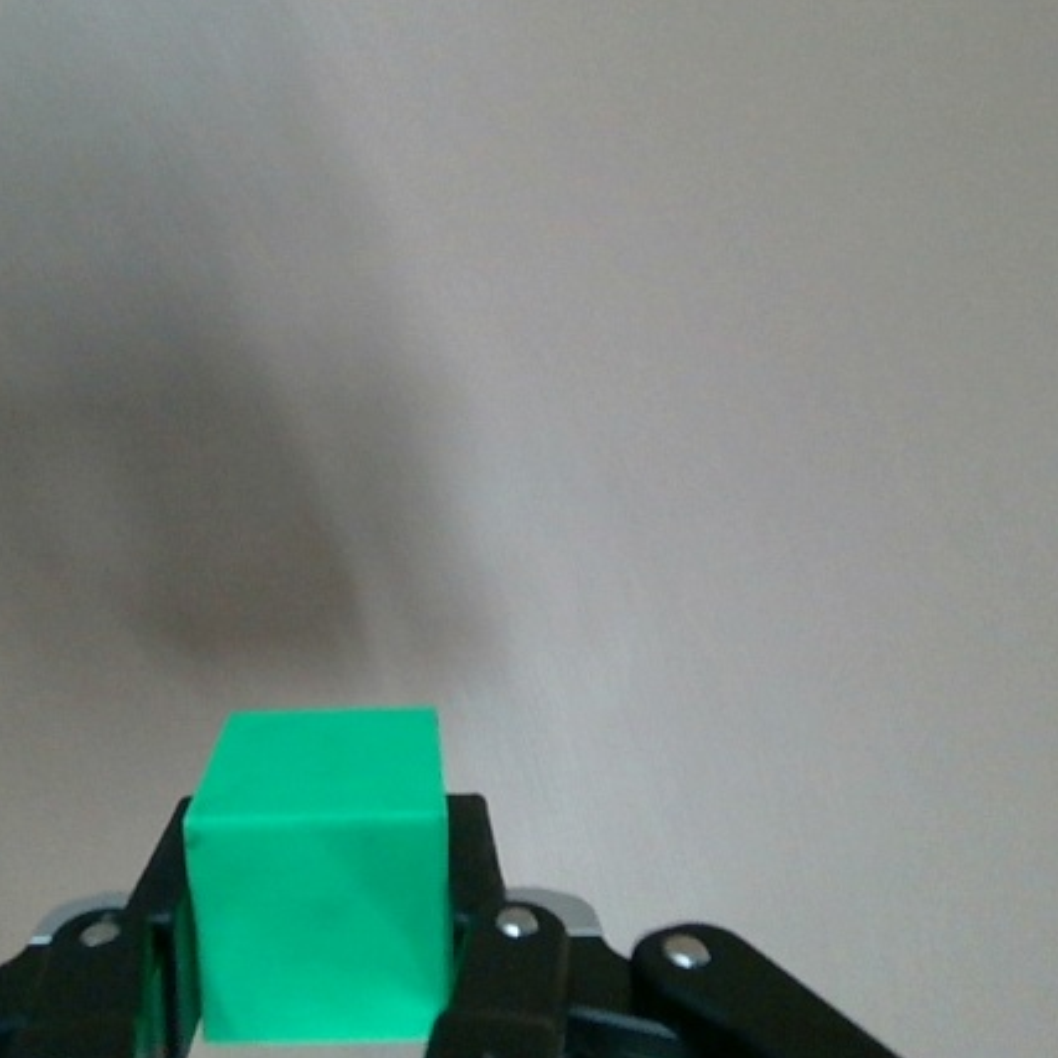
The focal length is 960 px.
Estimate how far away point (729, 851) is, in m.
0.230
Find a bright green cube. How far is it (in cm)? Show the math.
Location: (320, 816)
Opposite edges: (191, 881), (446, 872)
Span in pixels = √((446 - 191)² + (881 - 872)²) = 255 px
Real span ≈ 3.3 cm
Depth = focal length · real span / span in pixels = 960 · 3.3 / 255 = 12.4 cm
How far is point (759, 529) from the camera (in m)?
0.230
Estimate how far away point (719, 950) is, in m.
0.107
